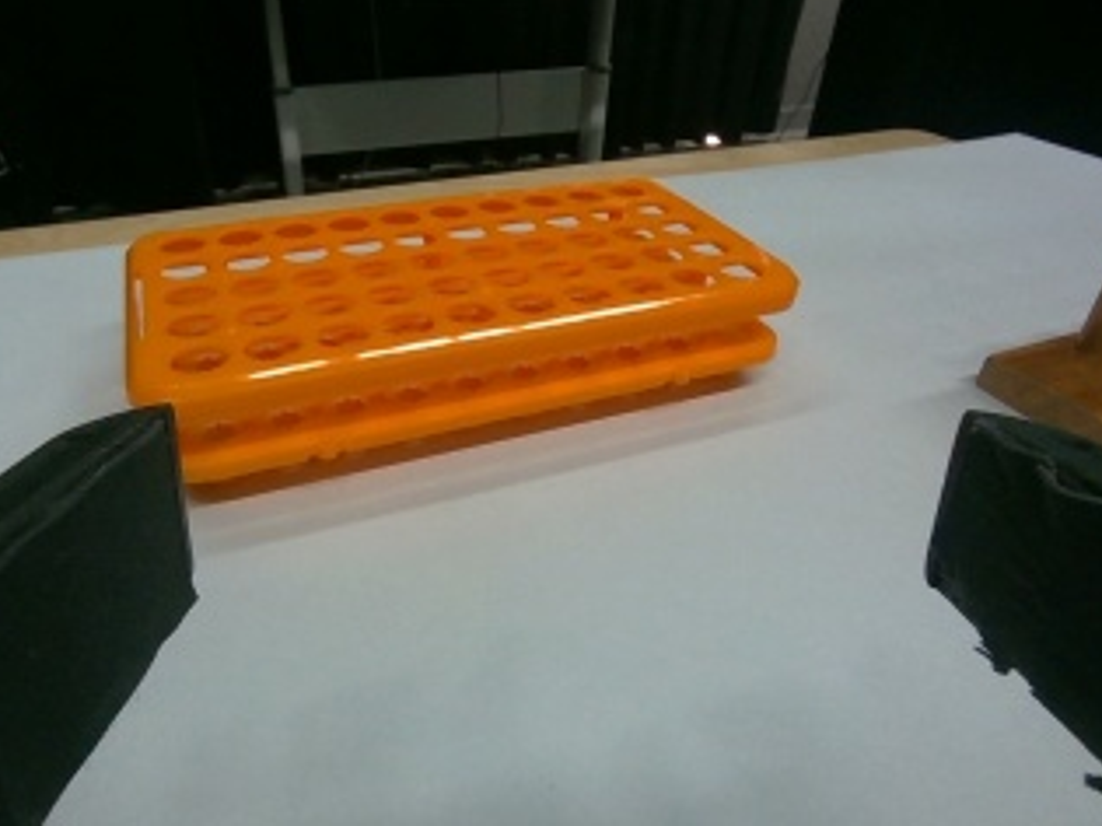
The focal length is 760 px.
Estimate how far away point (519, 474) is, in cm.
27.0
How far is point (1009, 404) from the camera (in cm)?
31.0
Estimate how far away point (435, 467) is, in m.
0.271
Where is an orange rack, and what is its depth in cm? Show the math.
Location: (341, 330)
Endpoints: (128, 364), (795, 282)
Span in pixels = sqrt((795 - 128)^2 + (364 - 282)^2) = 672 px
Actual span ≈ 23.9 cm
Depth = focal length * actual span / span in pixels = 760 * 23.9 / 672 = 27.0 cm
